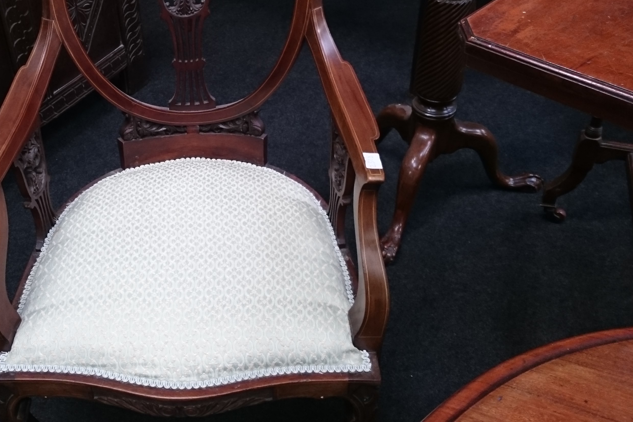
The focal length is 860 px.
The length of the chair arm support located at <364, 183> is what? Use centimetres. Roughly is fine. Write numbers in words. Fifty centimetres.
